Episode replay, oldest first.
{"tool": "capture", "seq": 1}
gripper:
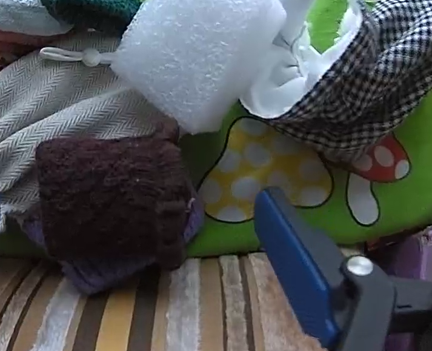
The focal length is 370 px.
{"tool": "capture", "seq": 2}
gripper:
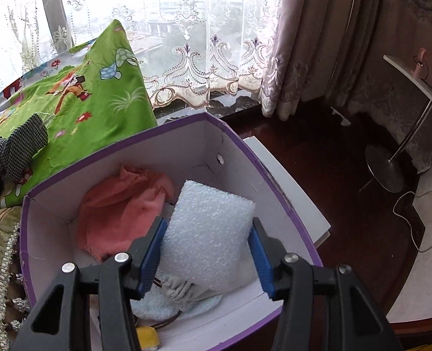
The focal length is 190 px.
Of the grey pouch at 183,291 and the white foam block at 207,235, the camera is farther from the grey pouch.
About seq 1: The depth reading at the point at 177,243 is 12cm.
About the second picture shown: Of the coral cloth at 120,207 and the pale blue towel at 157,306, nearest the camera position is the pale blue towel.
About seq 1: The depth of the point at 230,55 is 12cm.
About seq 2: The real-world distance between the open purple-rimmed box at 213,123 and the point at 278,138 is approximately 93cm.
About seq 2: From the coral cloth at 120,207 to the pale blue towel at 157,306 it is 15cm.
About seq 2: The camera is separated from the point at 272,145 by 106cm.
